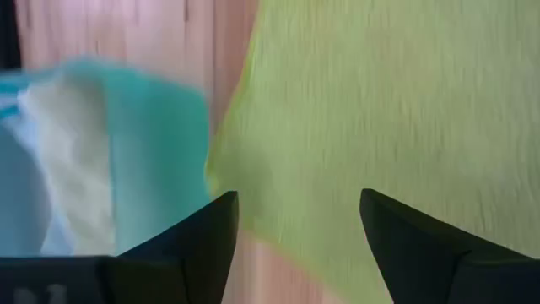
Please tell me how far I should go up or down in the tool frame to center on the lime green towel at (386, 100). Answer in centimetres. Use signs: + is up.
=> 3.7
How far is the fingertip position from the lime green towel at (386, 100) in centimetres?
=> 6.0
